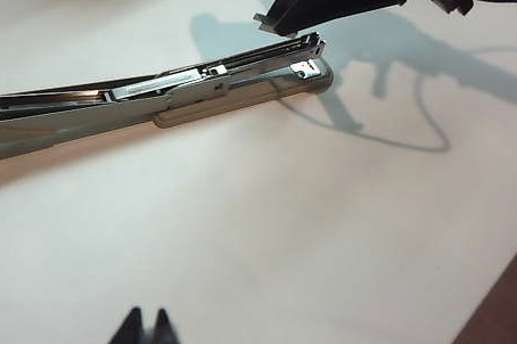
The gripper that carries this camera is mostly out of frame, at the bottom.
Straight-line range from the fingertips to the stapler: 270 mm.
